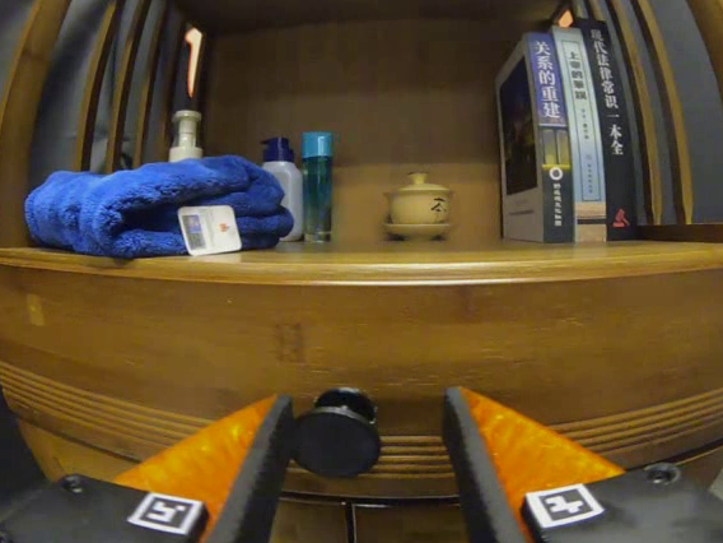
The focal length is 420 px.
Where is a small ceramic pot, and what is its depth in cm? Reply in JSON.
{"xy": [423, 199], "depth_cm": 45.8}
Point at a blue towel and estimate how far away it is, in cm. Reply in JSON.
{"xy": [99, 216], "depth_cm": 18.8}
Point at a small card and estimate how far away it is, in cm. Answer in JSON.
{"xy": [208, 222], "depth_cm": 26.1}
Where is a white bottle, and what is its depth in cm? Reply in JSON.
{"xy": [275, 145], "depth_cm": 48.6}
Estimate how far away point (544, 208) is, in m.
0.359
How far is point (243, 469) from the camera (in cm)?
9.2
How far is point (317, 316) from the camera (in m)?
0.184
